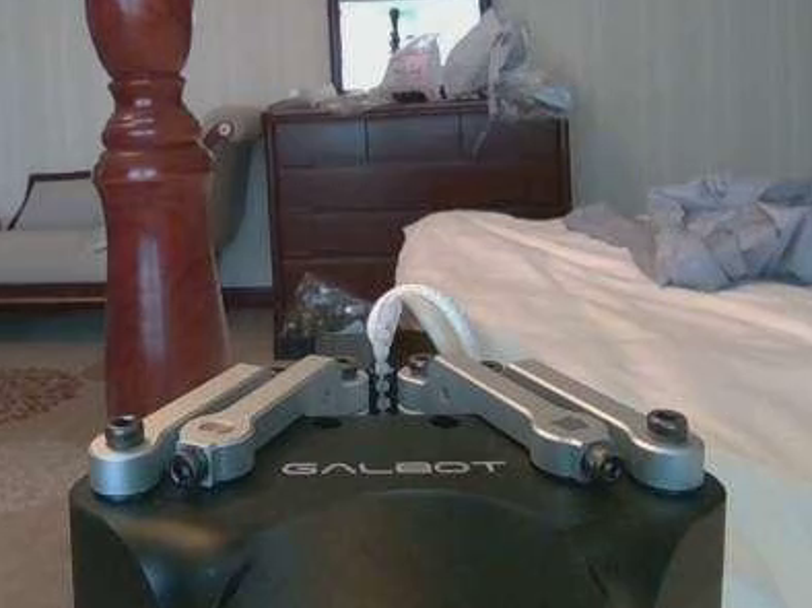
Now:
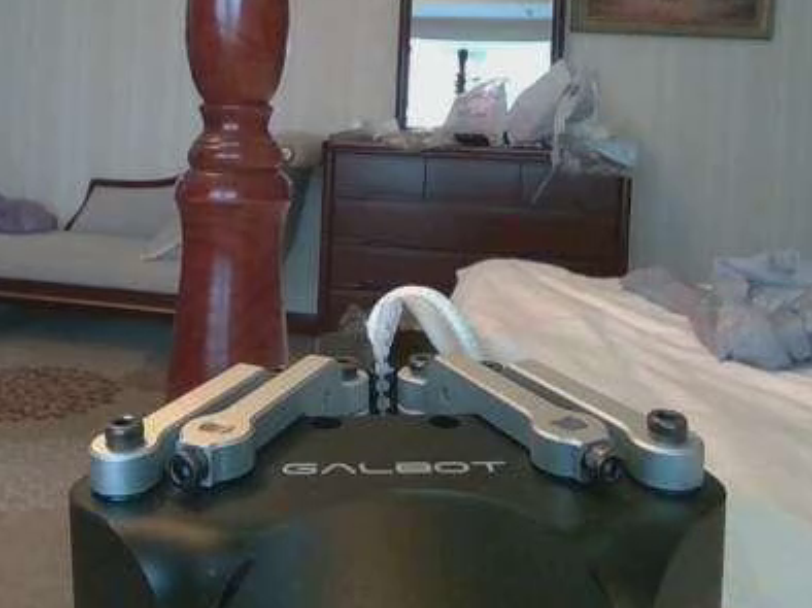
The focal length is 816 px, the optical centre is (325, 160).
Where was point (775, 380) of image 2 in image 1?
[714, 300]
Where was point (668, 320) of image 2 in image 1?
[610, 253]
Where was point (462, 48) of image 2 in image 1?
[393, 7]
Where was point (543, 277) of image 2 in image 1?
[488, 225]
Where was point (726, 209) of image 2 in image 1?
[661, 141]
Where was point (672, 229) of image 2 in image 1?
[612, 166]
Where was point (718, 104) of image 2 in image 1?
[645, 39]
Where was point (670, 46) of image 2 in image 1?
out of view
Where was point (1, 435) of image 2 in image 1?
out of view
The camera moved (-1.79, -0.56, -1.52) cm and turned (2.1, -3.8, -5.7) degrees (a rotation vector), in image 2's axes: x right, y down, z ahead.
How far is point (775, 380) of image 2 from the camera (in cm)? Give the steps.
Match in image 1: (714, 300)
Lens distortion: small
With the camera's turn undone = (714, 300) rotated by (-2.1, 3.8, 5.7) degrees = (768, 379)
Parallax in x = 768 − 775 = -7 px, too small to triangulate
Depth ≈ 88.1 cm
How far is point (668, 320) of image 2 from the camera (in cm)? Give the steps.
Match in image 1: (610, 253)
Lens distortion: small
With the camera's turn undone = (610, 253) rotated by (-2.1, 3.8, 5.7) degrees = (661, 318)
Parallax in x = 661 − 668 = -7 px, too small to triangulate
Depth ≈ 117.8 cm
